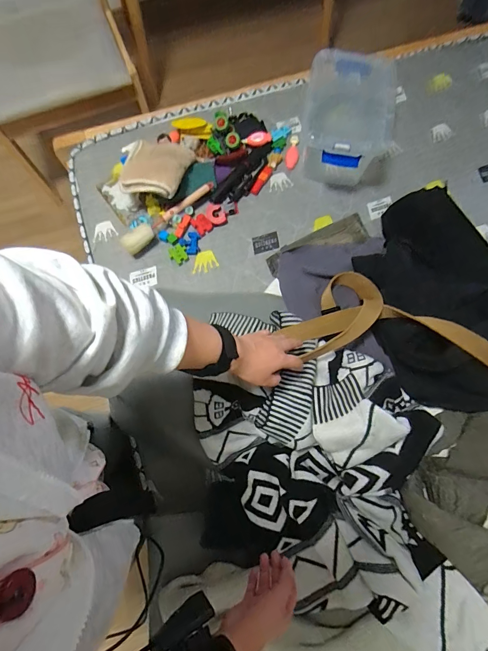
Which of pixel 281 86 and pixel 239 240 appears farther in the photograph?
pixel 281 86

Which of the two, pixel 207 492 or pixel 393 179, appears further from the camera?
pixel 393 179

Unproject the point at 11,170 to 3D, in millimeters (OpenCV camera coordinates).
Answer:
(-1051, -699, 1572)

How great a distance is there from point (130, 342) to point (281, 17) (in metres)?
1.935

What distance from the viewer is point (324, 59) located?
85.7cm

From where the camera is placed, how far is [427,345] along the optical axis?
0.606m

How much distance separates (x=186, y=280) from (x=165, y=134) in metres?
0.397

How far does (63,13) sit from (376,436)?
5.214 feet

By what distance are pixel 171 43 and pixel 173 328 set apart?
191.0 cm

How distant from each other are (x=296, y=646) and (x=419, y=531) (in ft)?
0.875

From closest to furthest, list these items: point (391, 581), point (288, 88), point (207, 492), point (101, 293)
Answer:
point (101, 293) → point (391, 581) → point (207, 492) → point (288, 88)

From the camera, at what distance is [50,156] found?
148.2 cm

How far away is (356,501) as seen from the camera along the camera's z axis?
560mm

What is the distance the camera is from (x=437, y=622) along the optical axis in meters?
0.501

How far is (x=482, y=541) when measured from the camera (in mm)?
503

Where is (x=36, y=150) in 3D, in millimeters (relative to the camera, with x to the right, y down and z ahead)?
(-888, -749, 1493)

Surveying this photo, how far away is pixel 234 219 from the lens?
0.901 meters

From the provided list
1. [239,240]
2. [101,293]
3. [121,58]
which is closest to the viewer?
[101,293]

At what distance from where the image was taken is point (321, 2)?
4.834ft

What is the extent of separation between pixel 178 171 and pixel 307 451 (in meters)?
0.691

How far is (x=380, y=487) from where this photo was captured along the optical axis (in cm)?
55.3

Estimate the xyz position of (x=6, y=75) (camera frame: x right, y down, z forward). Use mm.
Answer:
(-869, -915, 1272)

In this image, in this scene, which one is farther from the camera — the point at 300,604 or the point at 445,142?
the point at 445,142
